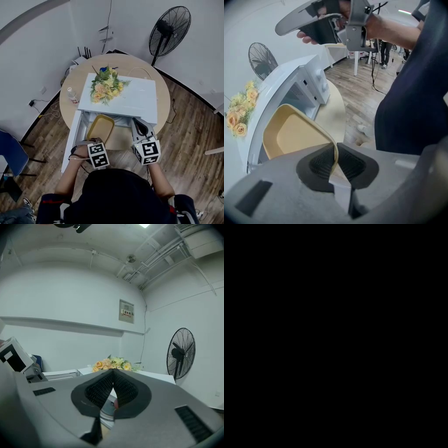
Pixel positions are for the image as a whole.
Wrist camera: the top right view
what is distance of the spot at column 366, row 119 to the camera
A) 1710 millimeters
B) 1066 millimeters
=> B) 1066 millimeters
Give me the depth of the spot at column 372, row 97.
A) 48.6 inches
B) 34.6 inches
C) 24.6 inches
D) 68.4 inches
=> A) 48.6 inches
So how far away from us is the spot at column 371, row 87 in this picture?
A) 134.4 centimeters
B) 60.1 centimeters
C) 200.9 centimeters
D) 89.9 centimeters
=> A) 134.4 centimeters
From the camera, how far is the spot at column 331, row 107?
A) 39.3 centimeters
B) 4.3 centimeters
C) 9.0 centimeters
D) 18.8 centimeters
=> A) 39.3 centimeters
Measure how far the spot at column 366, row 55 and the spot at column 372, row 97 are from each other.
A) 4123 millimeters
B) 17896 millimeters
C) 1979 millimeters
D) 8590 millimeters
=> C) 1979 millimeters
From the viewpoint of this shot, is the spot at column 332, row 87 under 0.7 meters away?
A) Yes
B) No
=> A) Yes
